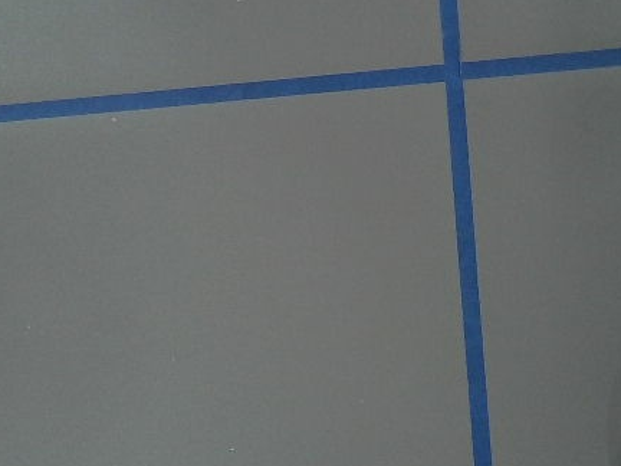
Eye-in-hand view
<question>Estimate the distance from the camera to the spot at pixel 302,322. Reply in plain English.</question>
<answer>Depth: 0.391 m.</answer>
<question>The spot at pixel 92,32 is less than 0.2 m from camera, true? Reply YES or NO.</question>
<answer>NO.</answer>
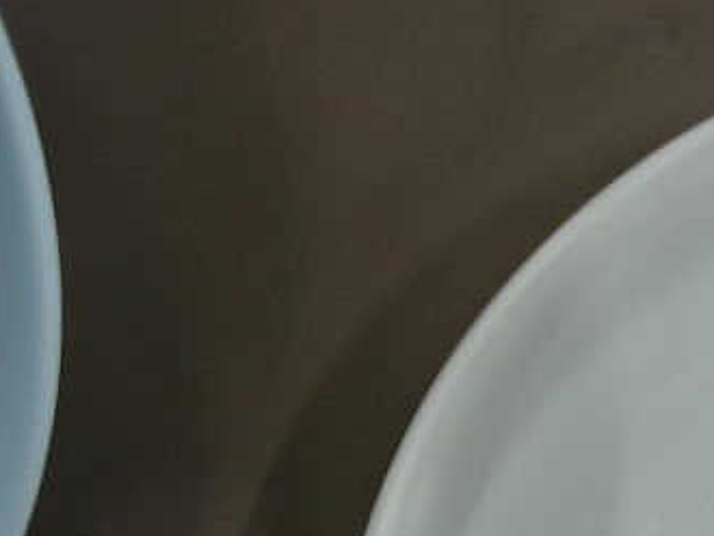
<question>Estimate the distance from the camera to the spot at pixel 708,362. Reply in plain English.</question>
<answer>Depth: 0.148 m.</answer>
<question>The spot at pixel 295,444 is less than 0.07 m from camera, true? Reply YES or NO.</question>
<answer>NO.</answer>
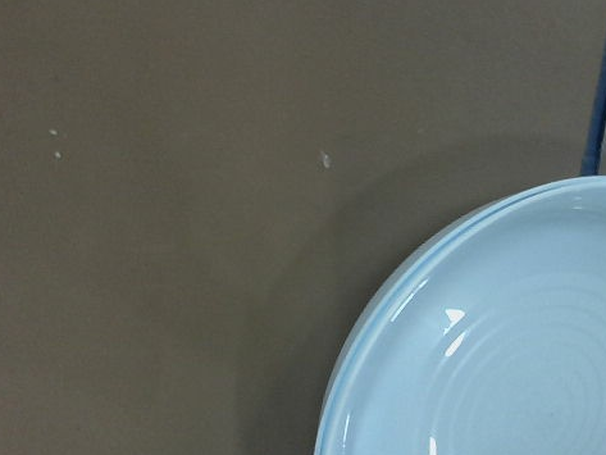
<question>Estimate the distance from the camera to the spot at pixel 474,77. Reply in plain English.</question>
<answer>Depth: 0.192 m.</answer>
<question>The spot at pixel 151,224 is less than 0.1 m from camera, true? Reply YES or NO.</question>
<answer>NO.</answer>
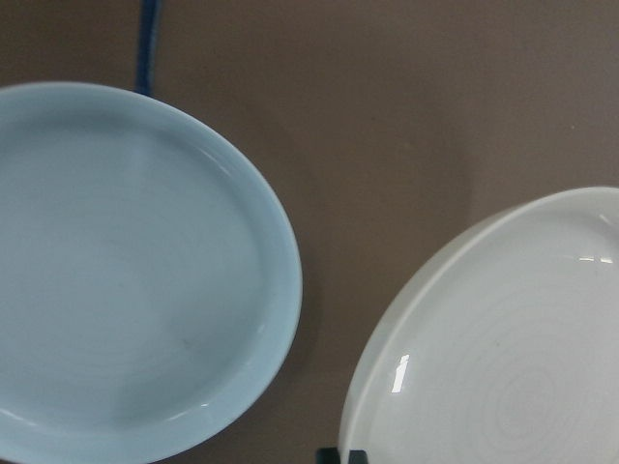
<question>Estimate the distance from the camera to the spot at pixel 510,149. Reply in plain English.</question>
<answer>Depth: 0.279 m.</answer>
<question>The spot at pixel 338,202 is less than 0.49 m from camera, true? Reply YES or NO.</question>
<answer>YES.</answer>
